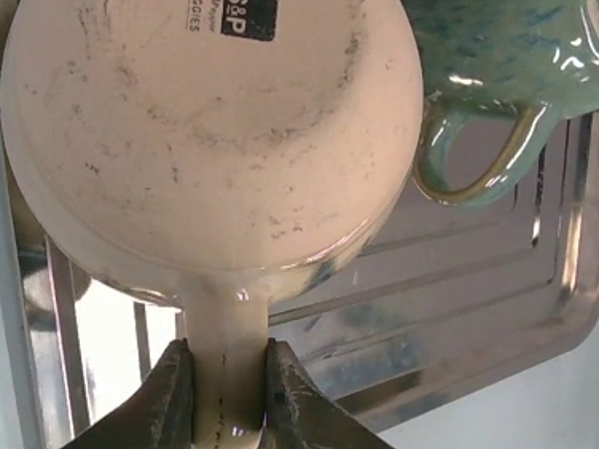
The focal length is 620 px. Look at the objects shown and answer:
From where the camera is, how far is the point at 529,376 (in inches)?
15.17

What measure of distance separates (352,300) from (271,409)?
0.597ft

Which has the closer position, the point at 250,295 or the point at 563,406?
the point at 250,295

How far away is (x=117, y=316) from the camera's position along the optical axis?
0.212m

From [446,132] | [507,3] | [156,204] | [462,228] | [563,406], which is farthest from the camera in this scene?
[563,406]

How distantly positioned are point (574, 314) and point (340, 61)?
1.076ft

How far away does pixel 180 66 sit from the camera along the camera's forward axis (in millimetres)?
114

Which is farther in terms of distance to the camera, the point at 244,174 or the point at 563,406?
the point at 563,406

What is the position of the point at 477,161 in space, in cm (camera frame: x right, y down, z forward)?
(8.7, -3.1, 32.2)

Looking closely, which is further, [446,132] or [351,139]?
[446,132]

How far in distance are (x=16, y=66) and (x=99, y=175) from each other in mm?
25

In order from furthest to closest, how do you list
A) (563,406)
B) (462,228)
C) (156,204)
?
(563,406), (462,228), (156,204)

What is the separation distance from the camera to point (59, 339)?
198 mm

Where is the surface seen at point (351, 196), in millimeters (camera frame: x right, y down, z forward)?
(10, -5, 122)

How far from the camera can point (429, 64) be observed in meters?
0.244

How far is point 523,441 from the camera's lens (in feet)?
1.294

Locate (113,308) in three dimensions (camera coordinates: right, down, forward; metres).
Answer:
(-0.065, 0.029, 0.211)

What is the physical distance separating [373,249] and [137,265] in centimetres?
17.9

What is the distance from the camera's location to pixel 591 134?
37.6 centimetres

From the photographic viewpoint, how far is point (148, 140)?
0.112 metres

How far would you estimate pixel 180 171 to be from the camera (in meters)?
0.113

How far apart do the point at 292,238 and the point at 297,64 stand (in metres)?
0.032

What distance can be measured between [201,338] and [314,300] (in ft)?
0.477
